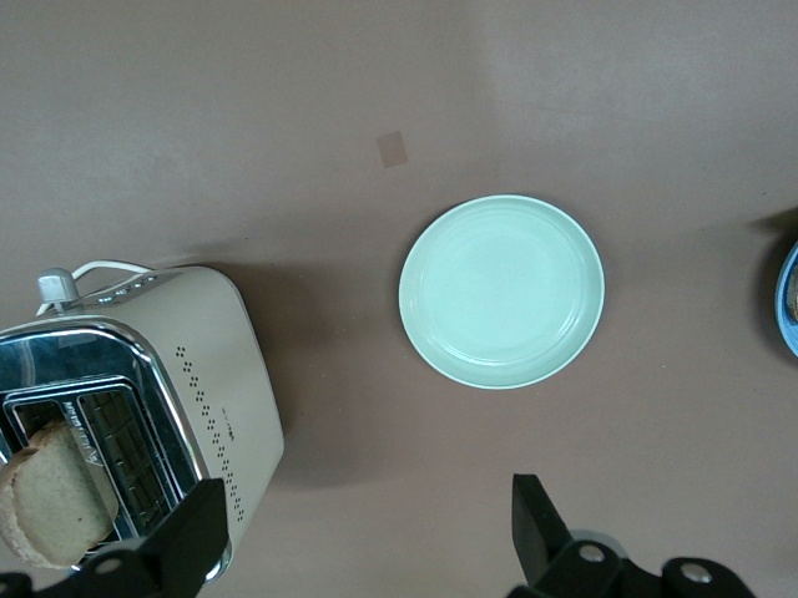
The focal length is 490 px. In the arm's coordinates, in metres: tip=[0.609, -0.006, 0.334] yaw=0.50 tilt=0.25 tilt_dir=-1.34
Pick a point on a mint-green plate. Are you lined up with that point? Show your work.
Mint-green plate: at (503, 280)
Spot straight below the gripper: (413, 260)
Gap right in the picture ≈ 0.088 m
Gap up in the picture ≈ -0.024 m
Picture right, in the arm's axes = (cos(yaw), sin(yaw)) = (cos(0.50), sin(0.50)) = (0.878, 0.479)
Picture up, in the arm's axes = (-sin(yaw), cos(yaw)) = (-0.479, 0.878)
Move = gap right × picture right + gap up × picture up = 0.088 × (0.878, 0.479) + (-0.024) × (-0.479, 0.878) = (0.089, 0.021) m
New position = tip + move = (0.609, -0.006) + (0.089, 0.021) = (0.698, 0.015) m
Distance to move = √(0.089² + 0.021²) = 0.091 m
Lined up (within 0.02 m)? 0.091 ≥ 0.02, so no
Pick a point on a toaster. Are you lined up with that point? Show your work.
Toaster: at (147, 361)
Spot straight below the gripper: (413, 260)
Gap right in the picture ≈ -0.182 m
Gap up in the picture ≈ -0.032 m
Picture right, in the arm's axes = (cos(yaw), sin(yaw)) = (cos(0.50), sin(0.50)) = (0.878, 0.479)
Picture up, in the arm's axes = (-sin(yaw), cos(yaw)) = (-0.479, 0.878)
Move = gap right × picture right + gap up × picture up = -0.182 × (0.878, 0.479) + (-0.032) × (-0.479, 0.878) = (-0.144, -0.115) m
New position = tip + move = (0.609, -0.006) + (-0.144, -0.115) = (0.465, -0.121) m
Distance to move = √((-0.144)² + (-0.115)²) = 0.184 m
Lined up (within 0.02 m)? 0.184 ≥ 0.02, so no
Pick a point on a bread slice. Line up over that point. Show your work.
Bread slice: at (59, 510)
Spot straight below the gripper: (413, 260)
Gap right in the picture ≈ -0.261 m
Gap up in the picture ≈ -0.144 m
Picture right, in the arm's axes = (cos(yaw), sin(yaw)) = (cos(0.50), sin(0.50)) = (0.878, 0.479)
Picture up, in the arm's axes = (-sin(yaw), cos(yaw)) = (-0.479, 0.878)
Move = gap right × picture right + gap up × picture up = -0.261 × (0.878, 0.479) + (-0.144) × (-0.479, 0.878) = (-0.160, -0.251) m
New position = tip + move = (0.609, -0.006) + (-0.160, -0.251) = (0.449, -0.257) m
Distance to move = √((-0.160)² + (-0.251)²) = 0.298 m
Lined up already (within 0.02 m)? 0.298 ≥ 0.02, so no
